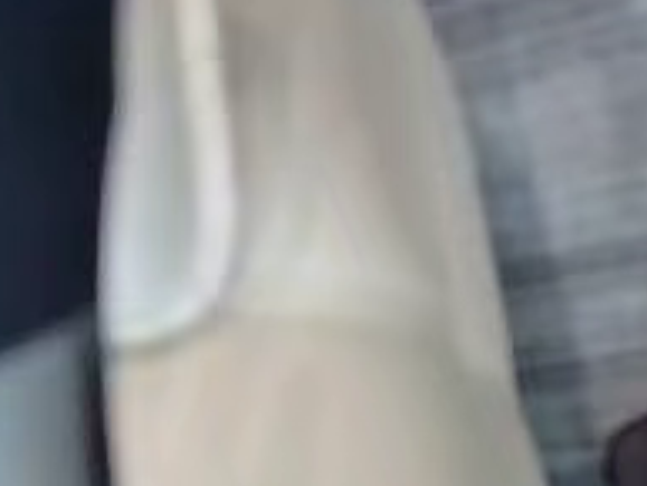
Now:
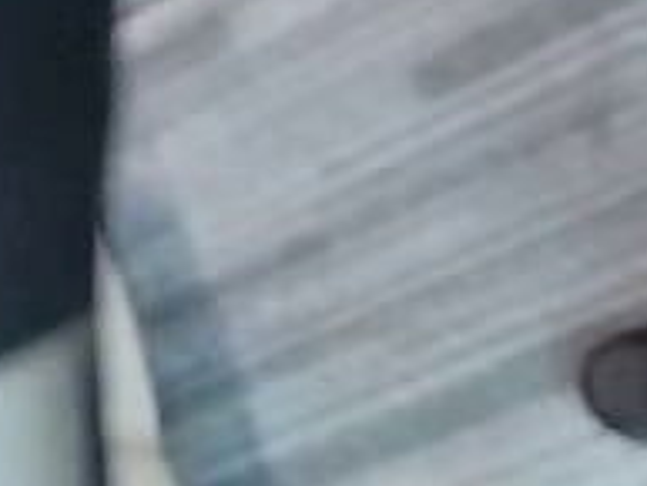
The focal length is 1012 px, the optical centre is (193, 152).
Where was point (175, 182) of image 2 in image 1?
[540, 143]
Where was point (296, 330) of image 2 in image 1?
out of view
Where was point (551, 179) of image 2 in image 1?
out of view
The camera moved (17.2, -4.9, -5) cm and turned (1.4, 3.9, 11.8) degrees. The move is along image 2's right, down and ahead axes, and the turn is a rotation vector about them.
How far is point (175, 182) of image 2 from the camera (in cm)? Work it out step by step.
Match in image 1: (540, 143)
Lens distortion: small
Without the rotation = (540, 143) rotated by (-1.4, -3.9, -11.8) degrees = (458, 105)
Parallax in x = 458 - 175 = 283 px
Pixels from centre = 458 - 193 = 265 px
Depth = (focal length * move right - pixels from centre * move ahead) / parallax = (1012 * 17.2 - 265 * (-5)) / 283 = (17406.4 - (-1325)) / 283 = 18731.4 / 283 = 66.2 cm
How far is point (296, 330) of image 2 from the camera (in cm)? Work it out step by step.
Match in image 1: out of view, so can't triangulate
Estimated depth: about 61.4 cm
